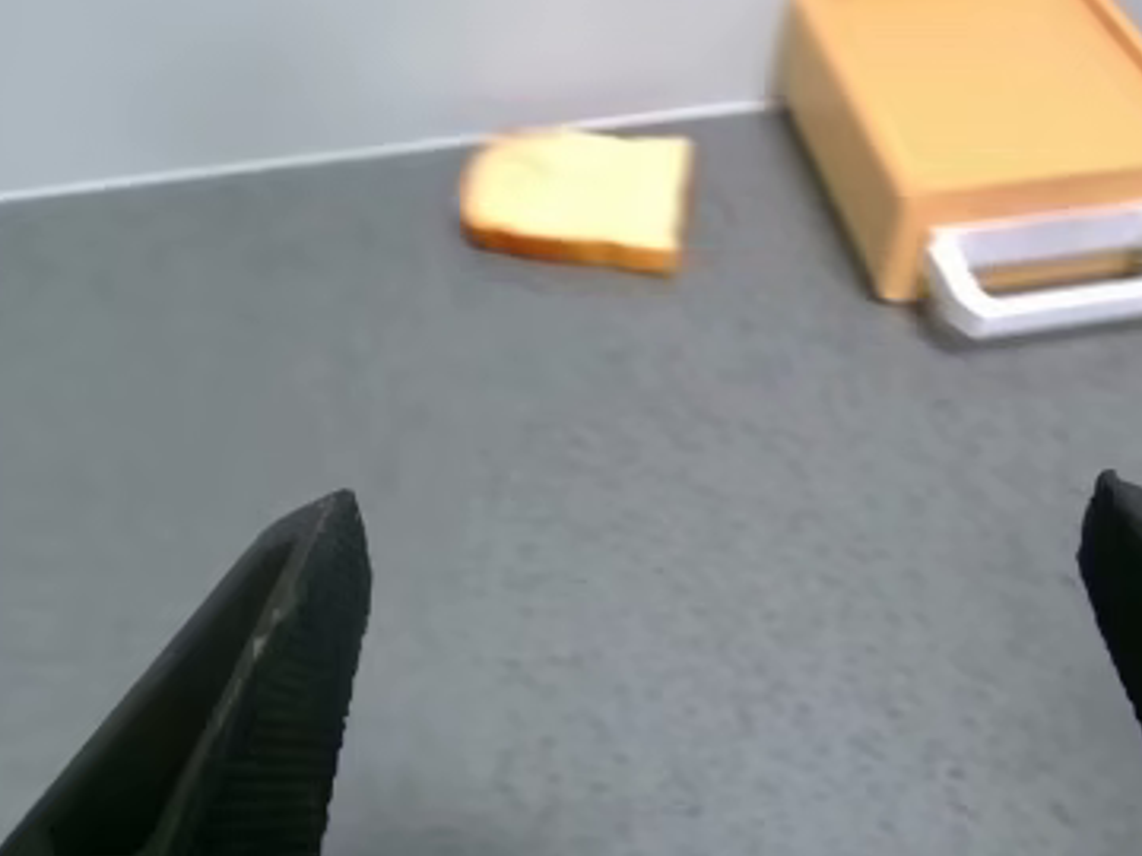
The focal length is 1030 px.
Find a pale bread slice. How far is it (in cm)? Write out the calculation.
Location: (575, 194)
Opposite edges: (461, 192), (682, 205)
Apparent size = sqrt((682 - 461)**2 + (205 - 192)**2) = 221 px
Actual size ~ 13.1 cm
Distance from the camera = focal length * actual size / apparent size = 1030 * 13.1 / 221 = 61.1 cm
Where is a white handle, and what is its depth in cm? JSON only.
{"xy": [1140, 226], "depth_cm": 56.6}
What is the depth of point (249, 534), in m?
0.494
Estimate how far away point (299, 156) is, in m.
0.649
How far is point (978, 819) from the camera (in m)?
0.421
